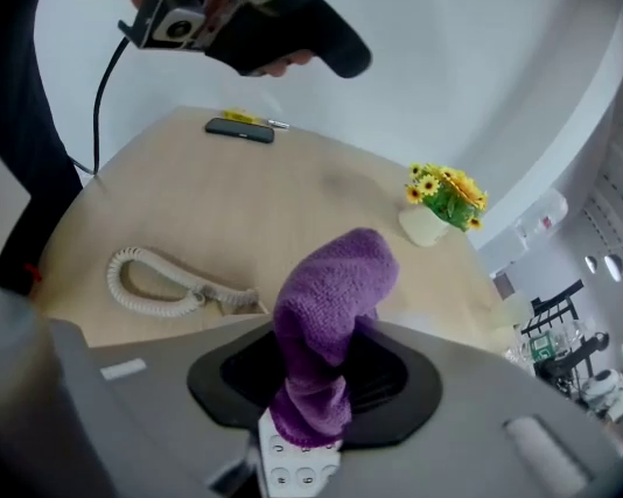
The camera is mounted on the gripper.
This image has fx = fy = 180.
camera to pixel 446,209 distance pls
Around 300 millimeters.
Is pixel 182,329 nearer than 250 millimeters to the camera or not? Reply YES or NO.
YES
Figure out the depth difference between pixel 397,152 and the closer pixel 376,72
Estimated 254 millimeters.
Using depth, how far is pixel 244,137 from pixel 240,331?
About 430 millimeters, straight-line.
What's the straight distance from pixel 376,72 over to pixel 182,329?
Around 741 millimeters.
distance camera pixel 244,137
The camera is 356 millimeters from pixel 244,137.
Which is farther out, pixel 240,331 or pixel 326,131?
Pixel 326,131 is the farther one.
